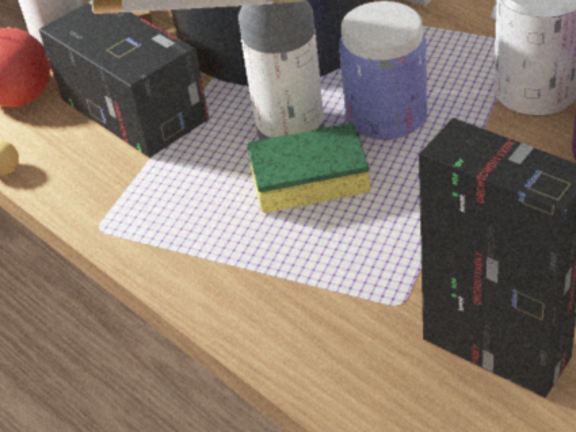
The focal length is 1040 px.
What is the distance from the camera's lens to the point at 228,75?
96.0 cm

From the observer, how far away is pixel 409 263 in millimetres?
782

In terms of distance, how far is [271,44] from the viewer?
0.809 metres

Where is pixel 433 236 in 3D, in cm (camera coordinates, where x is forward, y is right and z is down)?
(64.9, 9.1, 1.3)

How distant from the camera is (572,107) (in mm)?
893

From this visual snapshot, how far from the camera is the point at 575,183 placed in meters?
0.575

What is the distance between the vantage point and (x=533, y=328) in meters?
0.643

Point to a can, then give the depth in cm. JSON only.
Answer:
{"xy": [538, 39], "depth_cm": 82.8}

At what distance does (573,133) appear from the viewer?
2.737ft

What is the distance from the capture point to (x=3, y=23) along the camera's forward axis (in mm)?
2801
